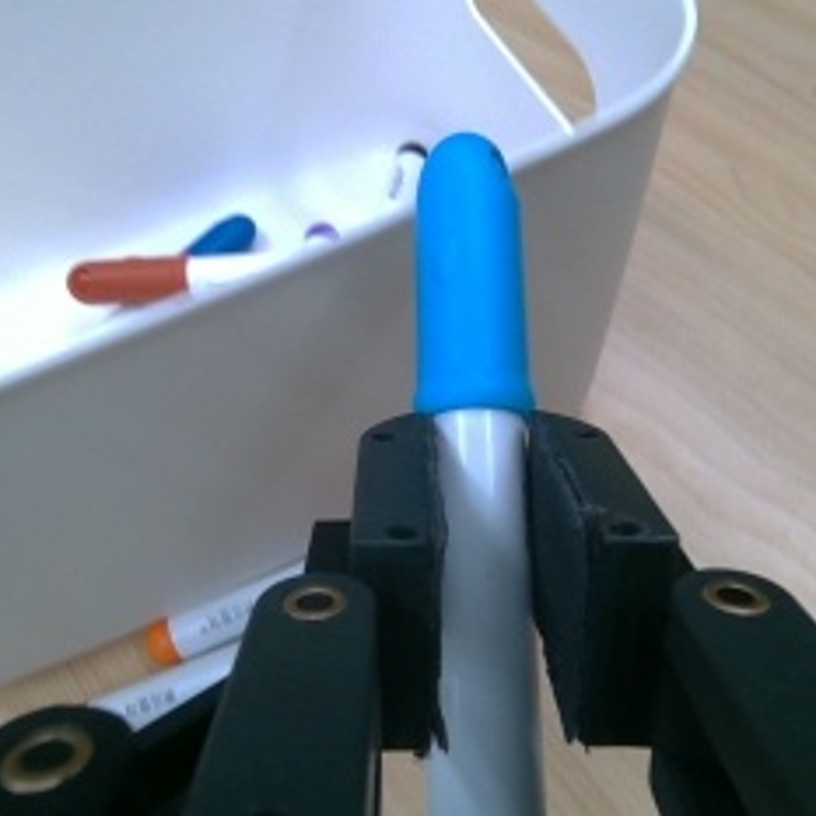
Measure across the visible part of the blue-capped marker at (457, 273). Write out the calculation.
True size ~ 1.4 cm
Edge pixels: (418, 273), (523, 273)
Size in pixels = 523 - 418 = 105 px
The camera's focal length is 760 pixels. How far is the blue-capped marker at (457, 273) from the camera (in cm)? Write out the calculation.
Depth = focal length * true size / size in pixels = 760 * 1.4 / 105 = 10.1 cm
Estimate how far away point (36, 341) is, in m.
0.299
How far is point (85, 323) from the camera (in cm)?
30.1
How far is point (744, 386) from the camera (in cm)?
27.0
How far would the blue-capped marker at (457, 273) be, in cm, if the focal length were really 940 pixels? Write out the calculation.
Depth = focal length * true size / size in pixels = 940 * 1.4 / 105 = 12.5 cm
